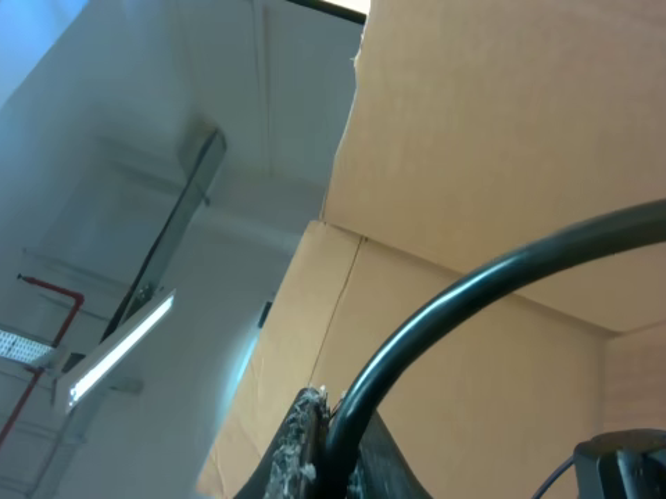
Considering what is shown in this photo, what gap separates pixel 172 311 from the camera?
4.282m

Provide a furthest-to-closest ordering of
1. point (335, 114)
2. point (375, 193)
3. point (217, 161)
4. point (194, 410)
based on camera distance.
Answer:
point (217, 161), point (194, 410), point (335, 114), point (375, 193)

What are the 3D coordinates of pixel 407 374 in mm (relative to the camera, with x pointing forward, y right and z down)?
(1031, 171, 288)

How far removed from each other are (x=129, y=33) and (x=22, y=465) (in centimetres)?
333.2

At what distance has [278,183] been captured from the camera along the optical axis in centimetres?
488.4

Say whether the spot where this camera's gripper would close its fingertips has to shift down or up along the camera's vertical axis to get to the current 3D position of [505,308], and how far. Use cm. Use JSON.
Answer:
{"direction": "down", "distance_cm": 11.4}

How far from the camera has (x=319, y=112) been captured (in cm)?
364.7

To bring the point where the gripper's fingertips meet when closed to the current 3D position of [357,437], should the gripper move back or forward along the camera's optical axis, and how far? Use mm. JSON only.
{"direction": "back", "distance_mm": 23}

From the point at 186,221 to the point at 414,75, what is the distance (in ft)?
13.225

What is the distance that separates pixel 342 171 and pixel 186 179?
401.1 centimetres

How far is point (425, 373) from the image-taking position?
103.6 centimetres

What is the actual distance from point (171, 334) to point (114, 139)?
1.803 m

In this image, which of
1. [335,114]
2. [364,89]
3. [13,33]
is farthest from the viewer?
[335,114]

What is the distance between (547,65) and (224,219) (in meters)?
4.391

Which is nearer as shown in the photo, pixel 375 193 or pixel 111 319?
pixel 375 193

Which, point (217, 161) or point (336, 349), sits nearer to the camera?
point (336, 349)

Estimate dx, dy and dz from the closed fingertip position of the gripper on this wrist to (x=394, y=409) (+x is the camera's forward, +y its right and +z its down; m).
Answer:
(0.908, 0.136, 0.324)

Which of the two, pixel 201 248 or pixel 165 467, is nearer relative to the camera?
pixel 165 467

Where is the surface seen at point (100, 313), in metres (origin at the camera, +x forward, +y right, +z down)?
(4.022, -2.056, 0.572)

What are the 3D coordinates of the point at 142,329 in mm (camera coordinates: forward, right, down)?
(3585, -1504, 630)

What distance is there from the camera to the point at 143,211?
14.531ft

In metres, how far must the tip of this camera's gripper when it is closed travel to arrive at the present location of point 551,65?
0.538

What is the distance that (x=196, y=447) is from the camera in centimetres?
386.9

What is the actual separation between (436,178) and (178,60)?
3.777m

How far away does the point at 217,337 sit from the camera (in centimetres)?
422.4

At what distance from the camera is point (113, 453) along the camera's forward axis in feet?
12.446

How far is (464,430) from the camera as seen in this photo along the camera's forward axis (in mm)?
993
